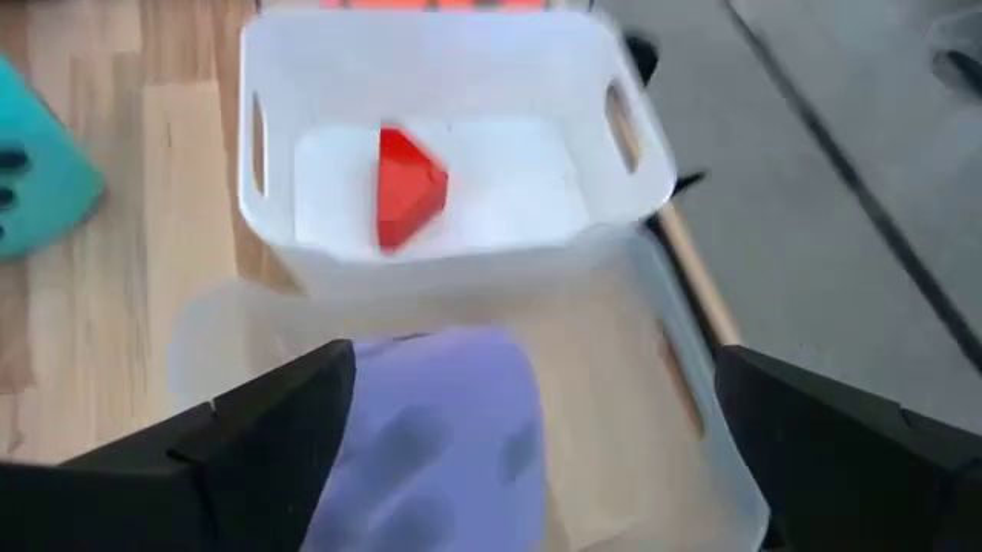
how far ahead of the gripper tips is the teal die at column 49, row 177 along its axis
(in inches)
It's 5.5 inches.
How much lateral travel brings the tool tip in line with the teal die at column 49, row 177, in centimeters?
About 22.1 centimeters left, I think.
